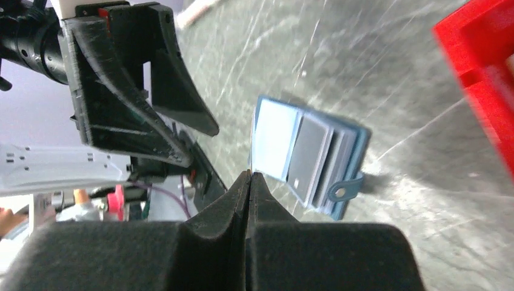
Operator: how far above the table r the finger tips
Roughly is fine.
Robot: 15 centimetres
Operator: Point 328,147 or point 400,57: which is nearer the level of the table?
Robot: point 400,57
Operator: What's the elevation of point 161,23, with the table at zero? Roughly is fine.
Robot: 17 centimetres
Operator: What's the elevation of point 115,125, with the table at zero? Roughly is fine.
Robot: 21 centimetres
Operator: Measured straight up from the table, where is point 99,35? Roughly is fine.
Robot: 22 centimetres
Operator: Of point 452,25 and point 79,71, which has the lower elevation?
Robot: point 452,25
